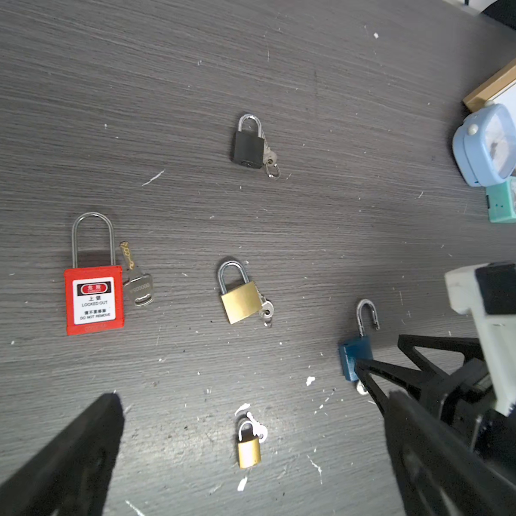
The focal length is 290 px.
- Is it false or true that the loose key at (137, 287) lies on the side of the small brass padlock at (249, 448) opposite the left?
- False
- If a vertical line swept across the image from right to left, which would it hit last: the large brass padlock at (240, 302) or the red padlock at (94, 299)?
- The red padlock
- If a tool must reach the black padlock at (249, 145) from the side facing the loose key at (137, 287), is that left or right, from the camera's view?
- Left
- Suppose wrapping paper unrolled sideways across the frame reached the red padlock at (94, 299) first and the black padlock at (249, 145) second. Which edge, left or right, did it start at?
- Left
